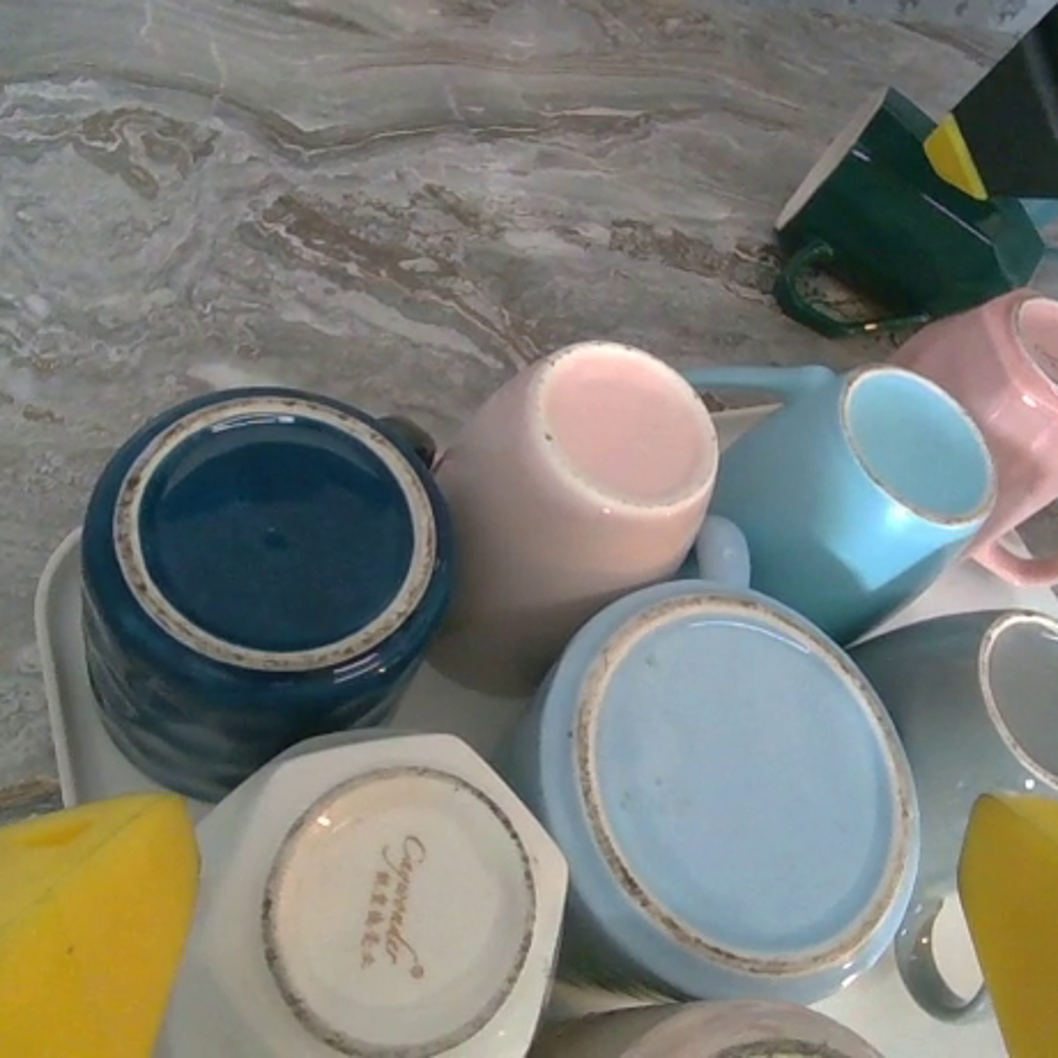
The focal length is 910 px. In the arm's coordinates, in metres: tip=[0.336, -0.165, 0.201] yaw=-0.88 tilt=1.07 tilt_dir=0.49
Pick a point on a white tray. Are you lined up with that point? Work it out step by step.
White tray: pixel (872, 1006)
Spot straight below the gripper: (431, 942)
Offset right in the picture ≈ 0.166 m
Offset up in the picture ≈ 0.003 m
Picture right, in the arm's axes = (cos(yaw), sin(yaw)) = (cos(-0.88), sin(-0.88)) = (0.637, -0.771)
Picture up, in the arm's axes = (-sin(yaw), cos(yaw)) = (0.771, 0.637)
Move = offset right × picture right + offset up × picture up = 0.166 × (0.637, -0.771) + 0.003 × (0.771, 0.637) = (0.108, -0.126) m
New position = tip + move = (0.336, -0.165) + (0.108, -0.126) = (0.444, -0.291) m
Distance to move = √(0.108² + (-0.126)²) = 0.166 m
Lined up (within 0.02 m)? 0.166 ≥ 0.02, so no
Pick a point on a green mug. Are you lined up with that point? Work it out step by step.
Green mug: pixel (872, 219)
Spot straight below the gripper: (431, 942)
Offset right in the picture ≈ 0.195 m
Offset up in the picture ≈ 0.328 m
Picture right, in the arm's axes = (cos(yaw), sin(yaw)) = (cos(-0.88), sin(-0.88)) = (0.637, -0.771)
Picture up, in the arm's axes = (-sin(yaw), cos(yaw)) = (0.771, 0.637)
Move = offset right × picture right + offset up × picture up = 0.195 × (0.637, -0.771) + 0.328 × (0.771, 0.637) = (0.377, 0.059) m
New position = tip + move = (0.336, -0.165) + (0.377, 0.059) = (0.713, -0.106) m
Distance to move = √(0.377² + 0.059²) = 0.382 m
Lined up (within 0.02 m)? 0.382 ≥ 0.02, so no
